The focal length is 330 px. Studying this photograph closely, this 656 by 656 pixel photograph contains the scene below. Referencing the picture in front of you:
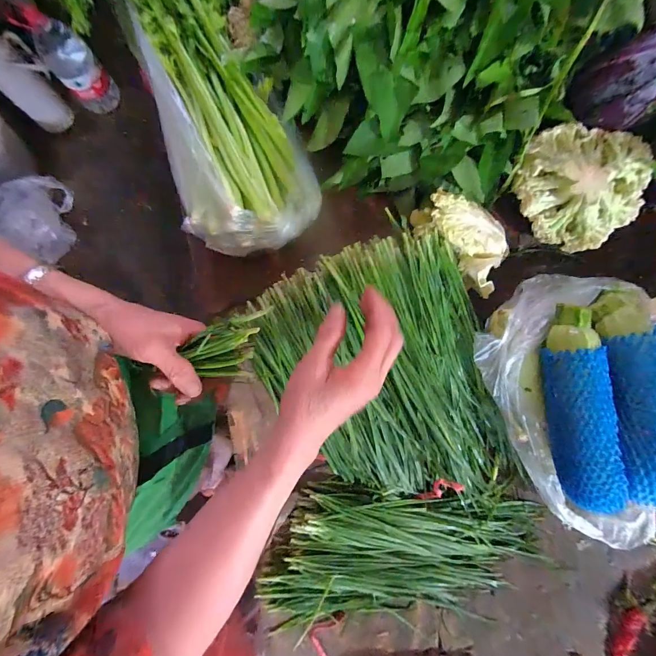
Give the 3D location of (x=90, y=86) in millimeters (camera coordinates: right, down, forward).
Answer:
(-945, -967, 1313)

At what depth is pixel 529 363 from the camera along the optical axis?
1.283 feet

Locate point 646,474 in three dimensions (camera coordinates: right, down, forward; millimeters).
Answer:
(322, 148, 332)

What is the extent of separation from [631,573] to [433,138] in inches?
23.99

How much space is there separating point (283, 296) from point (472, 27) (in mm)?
330

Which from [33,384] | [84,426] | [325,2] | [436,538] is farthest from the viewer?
[436,538]

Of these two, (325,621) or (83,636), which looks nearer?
(83,636)

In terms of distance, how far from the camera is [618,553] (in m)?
0.436

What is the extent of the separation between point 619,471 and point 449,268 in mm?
277

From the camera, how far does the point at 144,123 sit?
1450 mm

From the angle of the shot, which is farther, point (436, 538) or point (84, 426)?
point (436, 538)

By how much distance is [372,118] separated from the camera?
384 mm

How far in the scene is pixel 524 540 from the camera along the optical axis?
0.427 meters

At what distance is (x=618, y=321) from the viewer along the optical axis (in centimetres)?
35.5

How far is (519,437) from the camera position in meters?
0.389

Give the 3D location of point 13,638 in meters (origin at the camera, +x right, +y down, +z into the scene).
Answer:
(-0.164, 0.162, 0.175)

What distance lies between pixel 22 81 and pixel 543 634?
2.108 metres

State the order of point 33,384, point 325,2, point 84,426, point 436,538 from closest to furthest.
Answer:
point 33,384 → point 84,426 → point 325,2 → point 436,538

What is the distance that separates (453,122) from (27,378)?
17.78 inches

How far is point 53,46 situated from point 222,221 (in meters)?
1.578

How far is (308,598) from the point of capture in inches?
15.57

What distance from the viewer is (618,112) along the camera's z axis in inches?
15.00

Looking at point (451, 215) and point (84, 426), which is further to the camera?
point (451, 215)
